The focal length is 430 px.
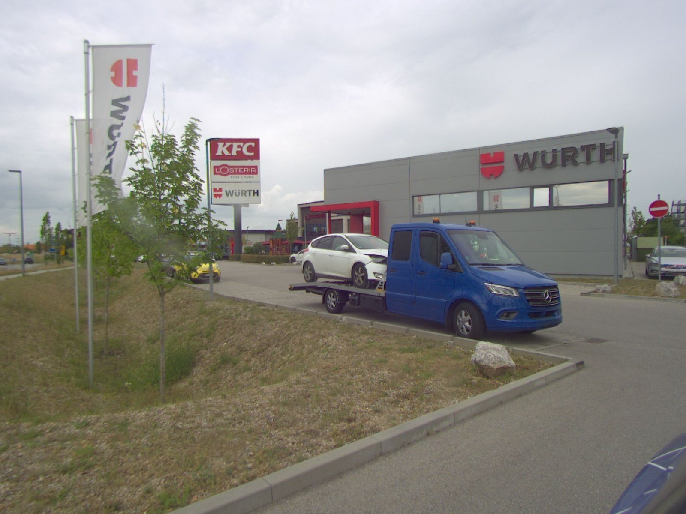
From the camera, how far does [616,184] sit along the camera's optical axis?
20.0 meters

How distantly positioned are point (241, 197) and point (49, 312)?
174 feet

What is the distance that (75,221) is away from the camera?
15.6 metres

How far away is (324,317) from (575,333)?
18.1 ft

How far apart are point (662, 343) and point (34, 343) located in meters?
14.3

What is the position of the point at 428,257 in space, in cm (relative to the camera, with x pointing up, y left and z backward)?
(-2, -174, -888)

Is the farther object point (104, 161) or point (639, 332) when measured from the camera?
point (104, 161)

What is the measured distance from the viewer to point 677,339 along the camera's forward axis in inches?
312

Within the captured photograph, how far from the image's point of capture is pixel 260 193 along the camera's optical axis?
69.3 m

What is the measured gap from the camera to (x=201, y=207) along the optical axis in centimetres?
842

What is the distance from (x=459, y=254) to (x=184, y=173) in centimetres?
530

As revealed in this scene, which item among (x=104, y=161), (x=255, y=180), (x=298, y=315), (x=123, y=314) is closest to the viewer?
(x=104, y=161)

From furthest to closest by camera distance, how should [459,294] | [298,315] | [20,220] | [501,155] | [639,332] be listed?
1. [20,220]
2. [501,155]
3. [298,315]
4. [639,332]
5. [459,294]

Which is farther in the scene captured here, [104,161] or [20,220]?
[20,220]

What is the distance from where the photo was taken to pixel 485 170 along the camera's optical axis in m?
22.8

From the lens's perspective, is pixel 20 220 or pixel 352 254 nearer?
pixel 352 254

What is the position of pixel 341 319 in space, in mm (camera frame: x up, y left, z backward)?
(-1471, 47, -10434)

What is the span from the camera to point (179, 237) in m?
8.25

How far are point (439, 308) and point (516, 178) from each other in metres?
15.9

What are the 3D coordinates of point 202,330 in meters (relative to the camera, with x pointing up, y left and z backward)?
(-2.08, 4.15, -12.35)

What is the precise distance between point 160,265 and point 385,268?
202 inches

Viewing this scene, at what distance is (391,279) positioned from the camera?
9.75 metres

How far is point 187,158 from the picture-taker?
7502 millimetres
